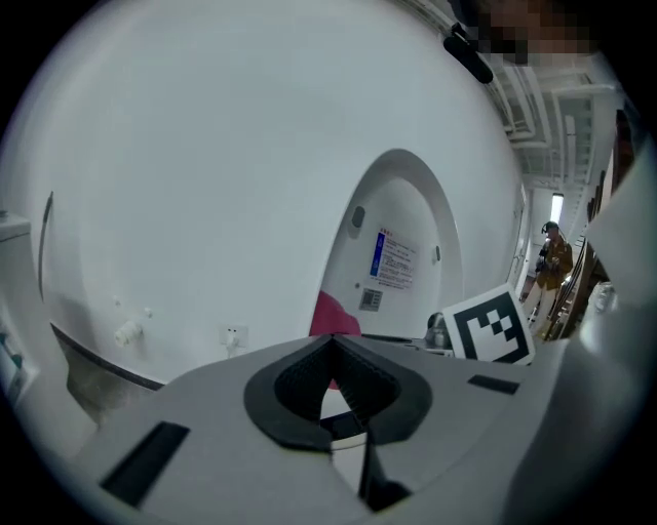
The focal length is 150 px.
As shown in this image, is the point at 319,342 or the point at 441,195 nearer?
the point at 319,342

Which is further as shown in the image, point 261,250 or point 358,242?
point 261,250

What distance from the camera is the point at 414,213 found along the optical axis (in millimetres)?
315

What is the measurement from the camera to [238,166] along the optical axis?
30.2 cm

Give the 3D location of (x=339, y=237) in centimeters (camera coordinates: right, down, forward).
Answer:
(1.4, -3.7, 22.9)

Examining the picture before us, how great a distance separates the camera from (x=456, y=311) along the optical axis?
94mm

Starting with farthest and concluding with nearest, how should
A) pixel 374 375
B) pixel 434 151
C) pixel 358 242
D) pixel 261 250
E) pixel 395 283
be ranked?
pixel 434 151 > pixel 261 250 > pixel 395 283 > pixel 358 242 > pixel 374 375

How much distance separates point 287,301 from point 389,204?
0.36 meters

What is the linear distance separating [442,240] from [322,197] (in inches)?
13.26

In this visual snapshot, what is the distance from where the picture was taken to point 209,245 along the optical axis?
324mm

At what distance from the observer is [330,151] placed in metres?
0.36

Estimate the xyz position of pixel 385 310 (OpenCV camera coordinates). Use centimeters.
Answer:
(11.0, 9.5, 28.9)

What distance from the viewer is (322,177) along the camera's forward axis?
376 mm

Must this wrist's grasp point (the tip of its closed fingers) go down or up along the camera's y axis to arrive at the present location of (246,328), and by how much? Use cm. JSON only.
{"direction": "down", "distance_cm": 14.1}

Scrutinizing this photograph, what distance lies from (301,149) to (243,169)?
0.15 m

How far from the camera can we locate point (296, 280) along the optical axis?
0.42m

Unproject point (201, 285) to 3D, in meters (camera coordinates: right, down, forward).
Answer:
(-0.334, 0.062, 0.335)

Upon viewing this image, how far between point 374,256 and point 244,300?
13.76 inches

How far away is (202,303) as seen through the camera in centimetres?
34.3

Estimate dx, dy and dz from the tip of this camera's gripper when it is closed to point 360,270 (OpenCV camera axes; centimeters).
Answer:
(4.3, -4.0, 14.3)

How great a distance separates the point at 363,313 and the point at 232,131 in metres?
0.50

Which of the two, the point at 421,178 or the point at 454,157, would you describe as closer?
the point at 421,178

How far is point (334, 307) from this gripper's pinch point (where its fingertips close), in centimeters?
8.7

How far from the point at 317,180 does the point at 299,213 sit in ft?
0.33

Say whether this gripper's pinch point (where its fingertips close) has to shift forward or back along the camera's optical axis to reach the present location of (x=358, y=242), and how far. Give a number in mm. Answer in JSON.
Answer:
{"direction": "forward", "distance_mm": 137}

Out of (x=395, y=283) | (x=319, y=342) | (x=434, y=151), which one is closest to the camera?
(x=319, y=342)

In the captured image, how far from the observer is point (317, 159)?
358 millimetres
